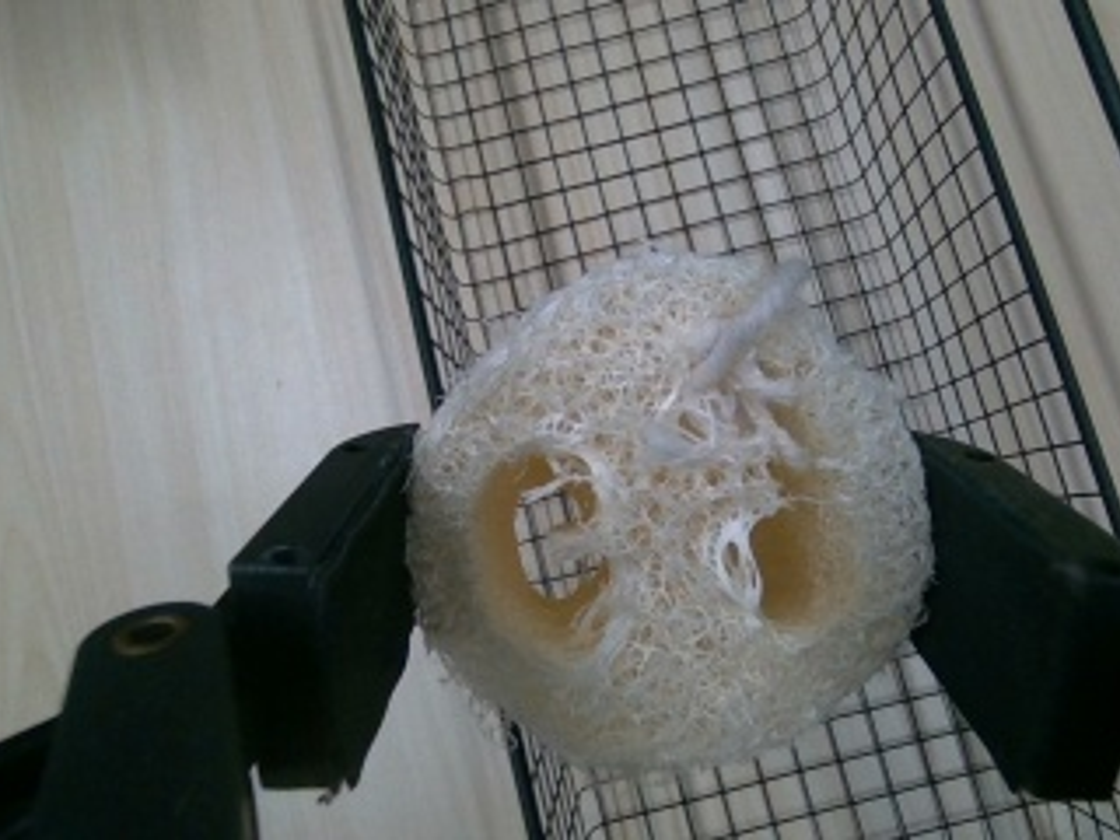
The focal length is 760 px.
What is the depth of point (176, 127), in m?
0.29
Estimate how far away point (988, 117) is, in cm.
26.6
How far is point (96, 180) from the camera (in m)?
0.28
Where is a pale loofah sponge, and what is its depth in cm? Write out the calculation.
Position in the image: (670, 404)
Edges: (523, 323), (806, 724)
Size in the image = sqrt((806 - 523)**2 + (724 - 323)**2) = 491 px
Real size ~ 4.9 cm
Distance from the camera = focal length * real size / size in the image = 760 * 4.9 / 491 = 7.6 cm
